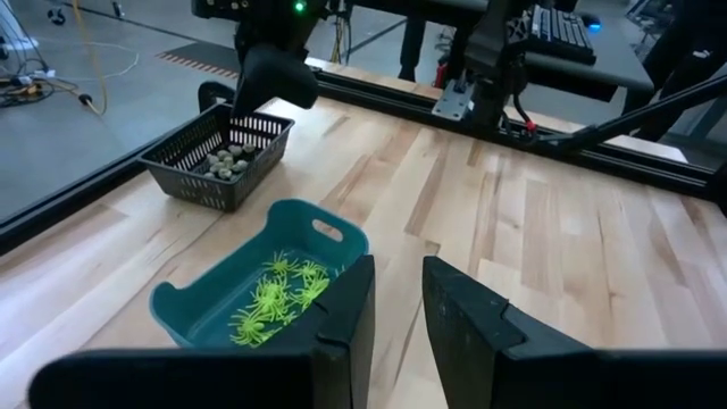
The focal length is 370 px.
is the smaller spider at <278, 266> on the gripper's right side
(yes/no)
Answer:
no
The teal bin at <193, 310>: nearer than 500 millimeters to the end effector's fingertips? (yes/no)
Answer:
yes
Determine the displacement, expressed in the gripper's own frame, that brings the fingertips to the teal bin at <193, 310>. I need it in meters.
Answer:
left: 0.14 meters, down: 0.12 meters, forward: 0.14 meters
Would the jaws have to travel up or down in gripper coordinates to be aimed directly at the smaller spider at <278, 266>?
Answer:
down
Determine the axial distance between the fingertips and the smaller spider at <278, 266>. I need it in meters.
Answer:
0.21 meters
